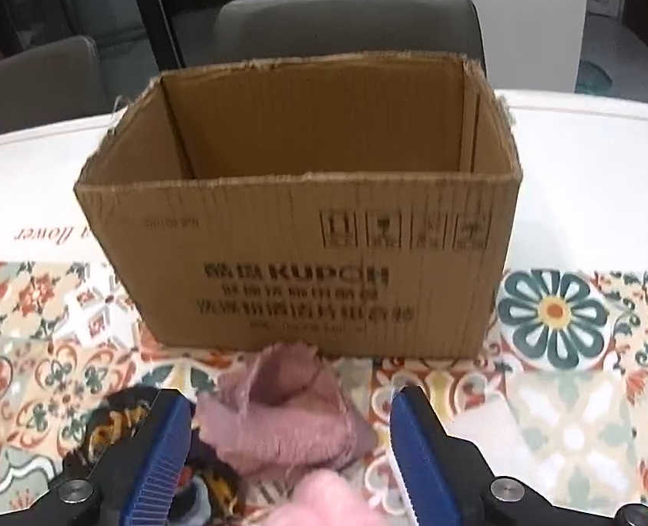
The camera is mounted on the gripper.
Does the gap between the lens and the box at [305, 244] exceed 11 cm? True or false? True
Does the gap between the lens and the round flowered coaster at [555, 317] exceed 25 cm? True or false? True
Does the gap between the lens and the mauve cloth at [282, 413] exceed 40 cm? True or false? False
